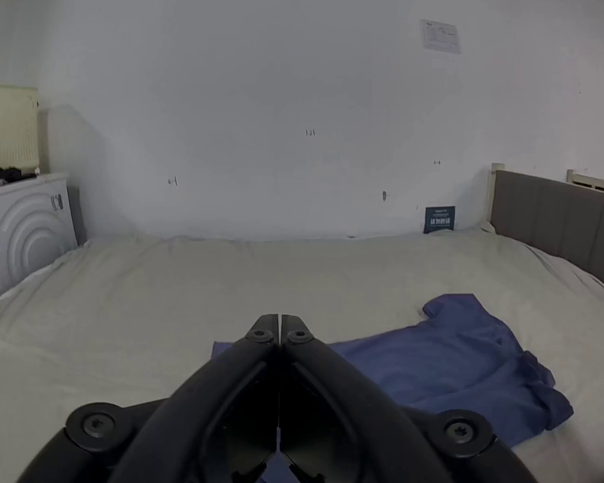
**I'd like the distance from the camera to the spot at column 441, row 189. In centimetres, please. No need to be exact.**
That's 117 centimetres.

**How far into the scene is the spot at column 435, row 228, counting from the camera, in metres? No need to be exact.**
Maybe 1.24 metres.

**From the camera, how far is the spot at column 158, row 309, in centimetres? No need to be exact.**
Estimated at 61 centimetres.

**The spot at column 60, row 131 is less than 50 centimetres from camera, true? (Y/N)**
N.

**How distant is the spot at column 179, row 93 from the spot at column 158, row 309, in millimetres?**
Close to 934 millimetres.

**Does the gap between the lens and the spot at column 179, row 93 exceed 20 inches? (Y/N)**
Y.

